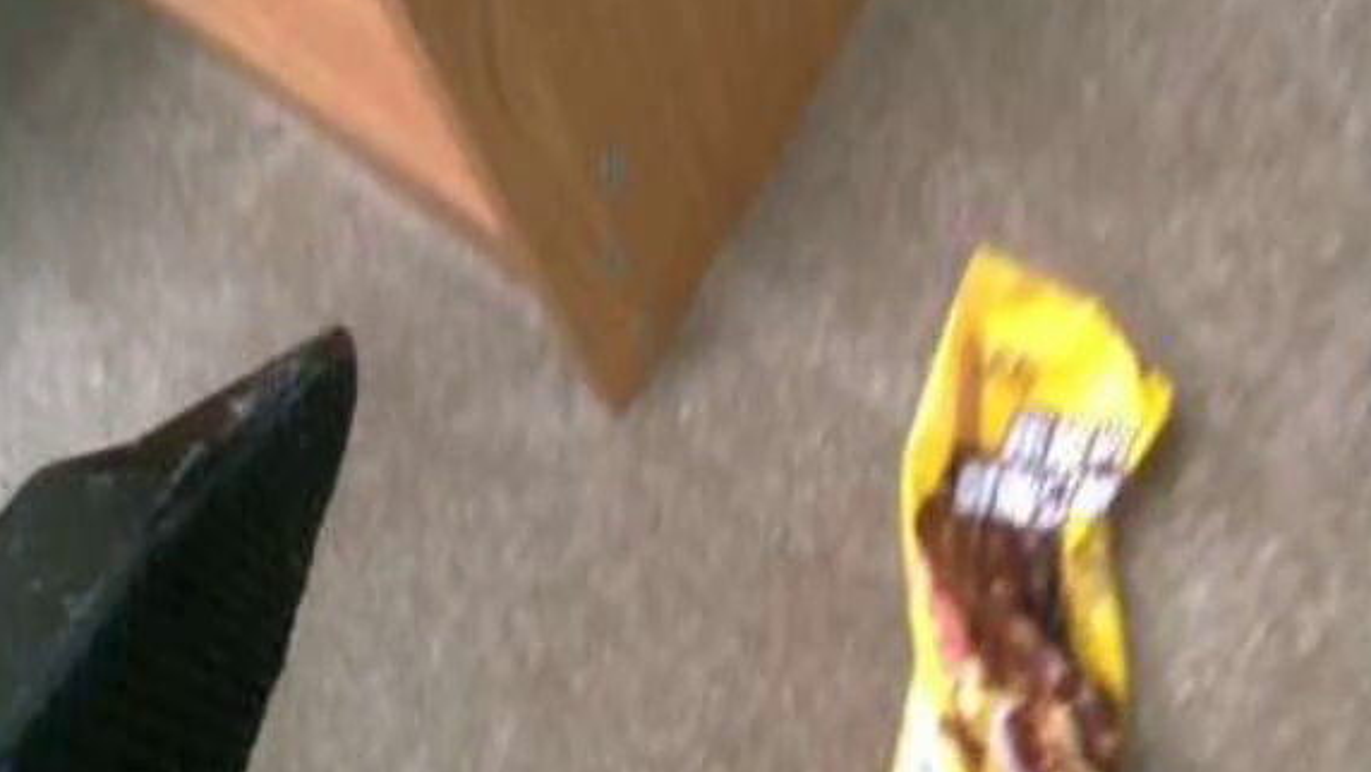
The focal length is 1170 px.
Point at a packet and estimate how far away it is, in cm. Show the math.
Position in the image: (1003, 646)
Endpoints: (908, 685), (1125, 723)
Apparent size = sqrt((1125 - 908)^2 + (723 - 685)^2) = 220 px
Physical size: about 5.4 cm
Distance from the camera = focal length * physical size / apparent size = 1170 * 5.4 / 220 = 28.7 cm
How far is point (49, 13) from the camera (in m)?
0.56
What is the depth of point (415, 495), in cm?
39.1
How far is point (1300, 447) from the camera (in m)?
0.31
